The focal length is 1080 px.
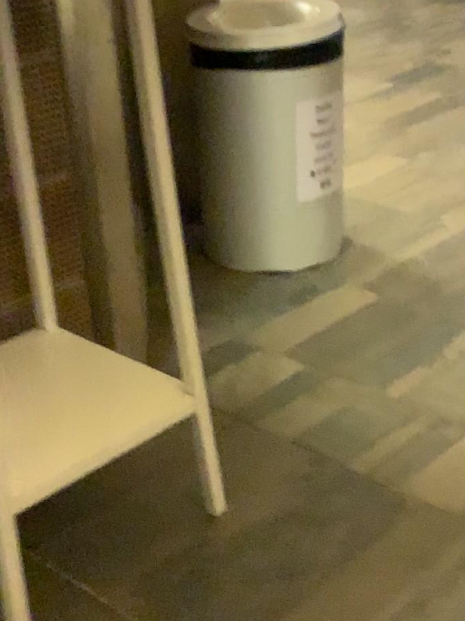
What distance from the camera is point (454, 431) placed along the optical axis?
240 cm

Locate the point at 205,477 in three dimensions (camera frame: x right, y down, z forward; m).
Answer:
(-0.05, 0.34, 2.19)

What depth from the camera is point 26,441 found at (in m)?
1.91

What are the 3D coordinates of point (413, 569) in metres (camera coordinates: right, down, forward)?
(0.34, 0.48, 1.99)

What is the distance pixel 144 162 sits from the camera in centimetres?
222

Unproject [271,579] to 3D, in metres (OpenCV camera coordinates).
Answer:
(0.07, 0.50, 1.99)

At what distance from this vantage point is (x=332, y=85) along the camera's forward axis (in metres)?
3.14

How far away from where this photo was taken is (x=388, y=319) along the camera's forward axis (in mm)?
2926

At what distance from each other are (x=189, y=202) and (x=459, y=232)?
2.90ft

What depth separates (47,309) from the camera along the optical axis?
2.29 m

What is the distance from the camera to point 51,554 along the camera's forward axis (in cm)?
210

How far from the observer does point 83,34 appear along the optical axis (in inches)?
89.5

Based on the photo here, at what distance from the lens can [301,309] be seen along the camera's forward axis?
9.89 feet
